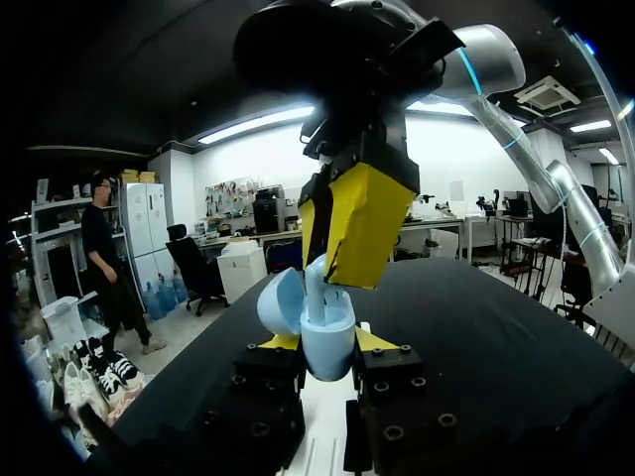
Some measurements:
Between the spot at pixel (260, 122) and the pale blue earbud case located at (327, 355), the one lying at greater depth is the spot at pixel (260, 122).
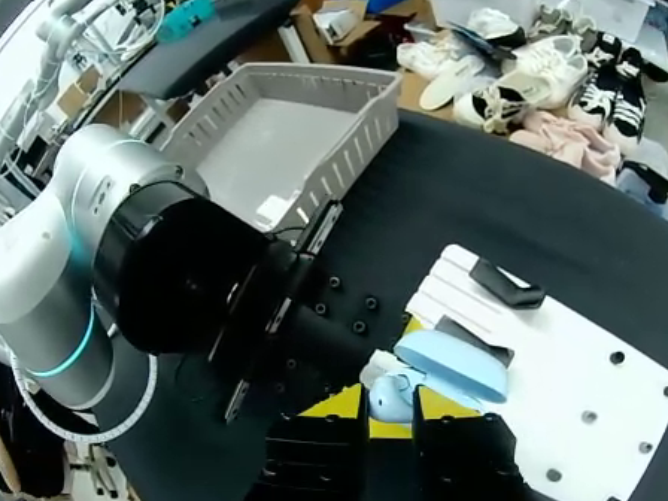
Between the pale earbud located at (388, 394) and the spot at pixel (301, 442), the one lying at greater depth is the pale earbud located at (388, 394).
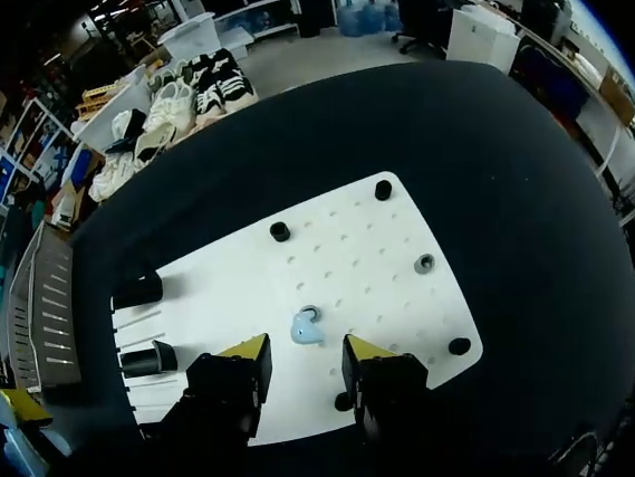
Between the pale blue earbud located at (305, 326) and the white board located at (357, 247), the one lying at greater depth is the white board.
